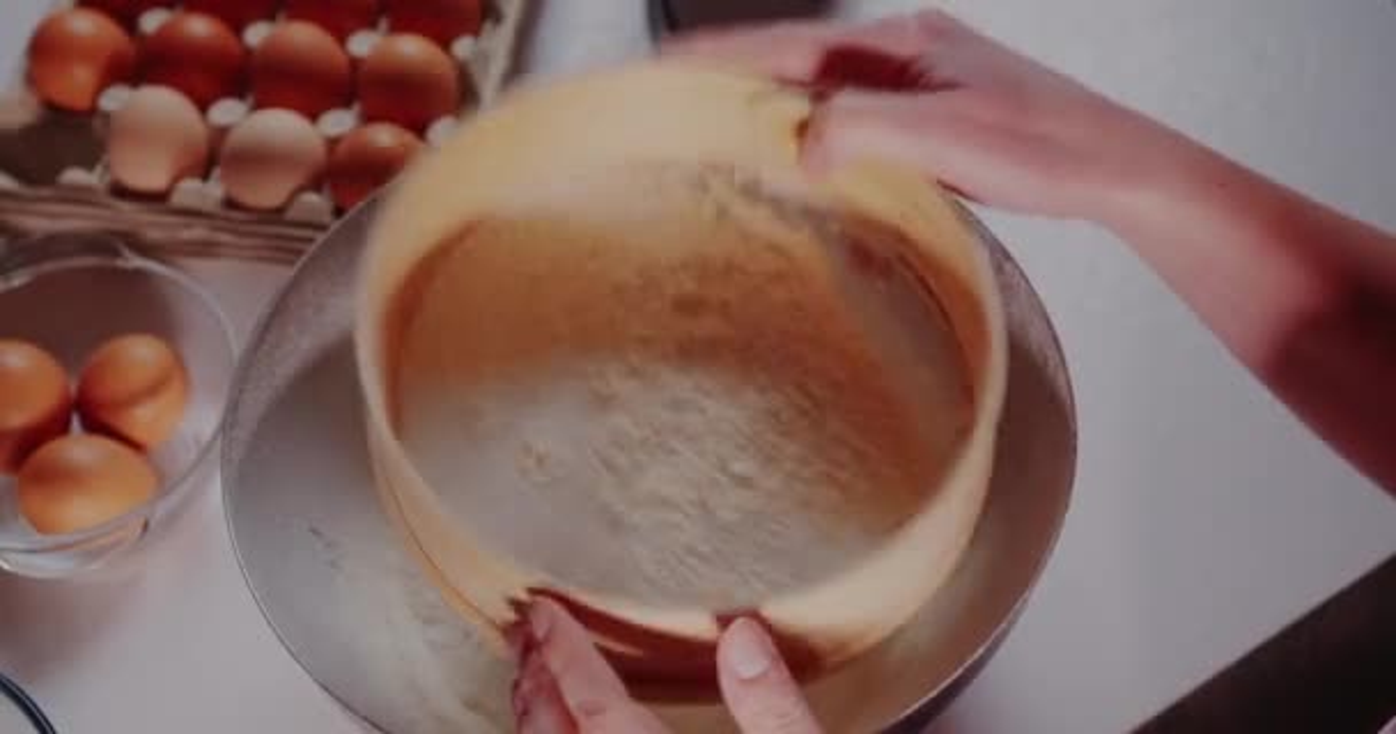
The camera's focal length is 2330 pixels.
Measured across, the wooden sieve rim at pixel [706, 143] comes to 0.22 m.
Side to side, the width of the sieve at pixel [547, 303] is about 0.22 m.
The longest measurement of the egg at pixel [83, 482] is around 0.05 m.
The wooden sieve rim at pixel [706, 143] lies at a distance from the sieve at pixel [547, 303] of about 0.08 m.
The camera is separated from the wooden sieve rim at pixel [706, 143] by 0.80 m.
